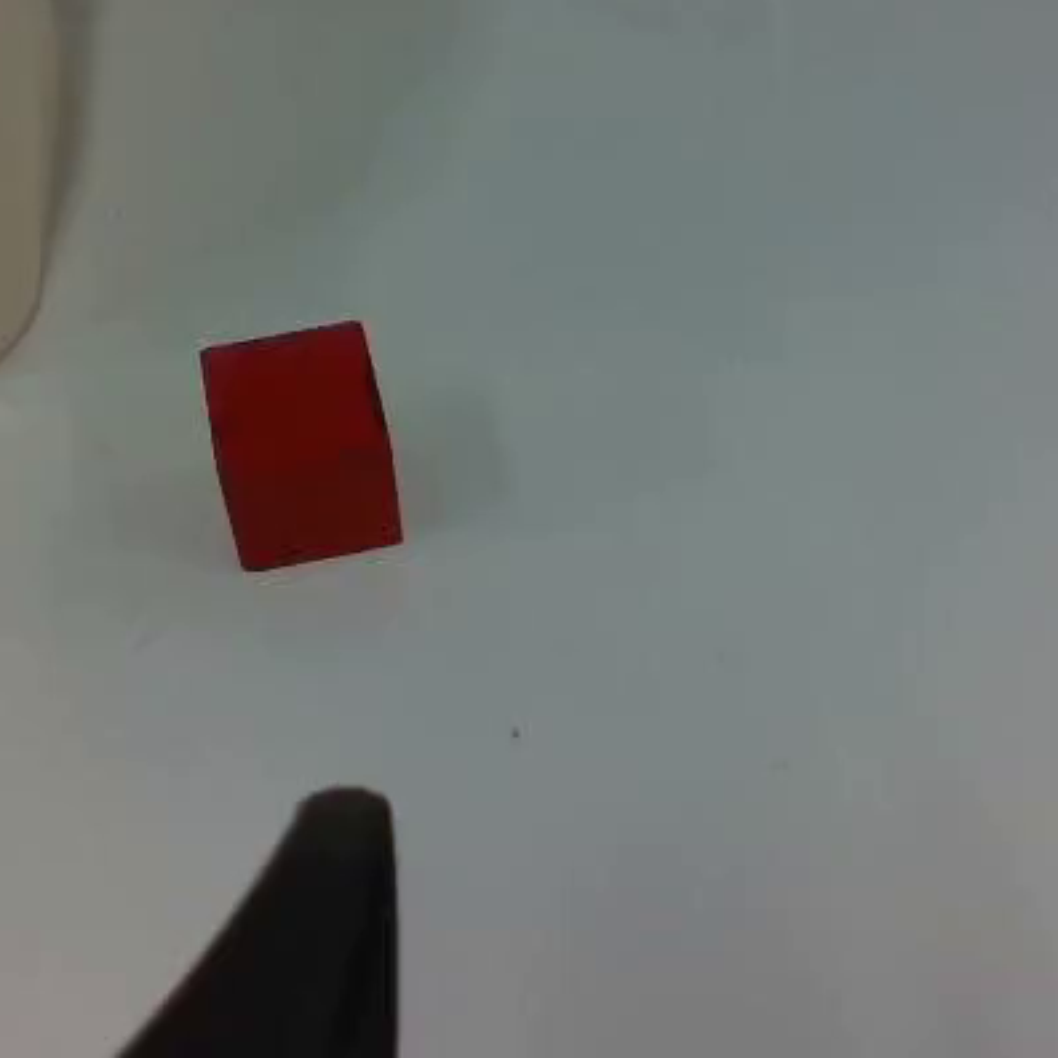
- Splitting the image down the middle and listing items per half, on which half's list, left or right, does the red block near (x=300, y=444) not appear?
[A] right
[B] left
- A
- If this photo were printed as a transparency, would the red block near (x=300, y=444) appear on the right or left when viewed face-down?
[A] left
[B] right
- B
